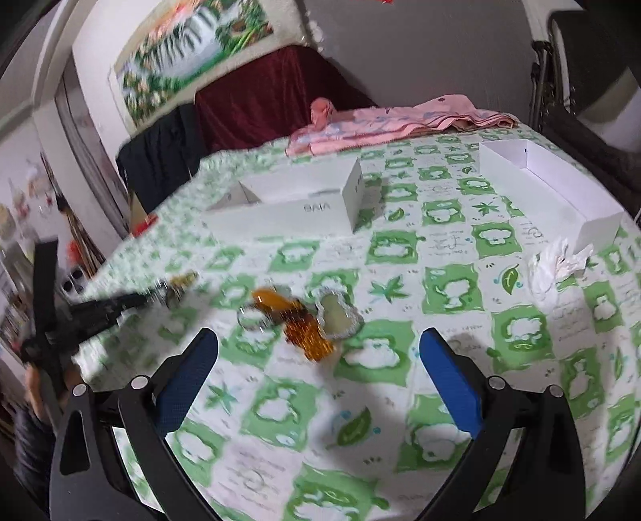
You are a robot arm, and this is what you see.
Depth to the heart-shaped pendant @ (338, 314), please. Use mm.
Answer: 169 mm
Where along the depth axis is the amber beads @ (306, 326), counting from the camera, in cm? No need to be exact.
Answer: 16 cm
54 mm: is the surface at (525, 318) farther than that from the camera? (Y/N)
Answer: Y
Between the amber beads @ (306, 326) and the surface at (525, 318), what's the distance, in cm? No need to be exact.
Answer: 15 cm
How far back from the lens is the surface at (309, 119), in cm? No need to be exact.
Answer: 60 cm
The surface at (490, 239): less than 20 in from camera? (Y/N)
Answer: Y
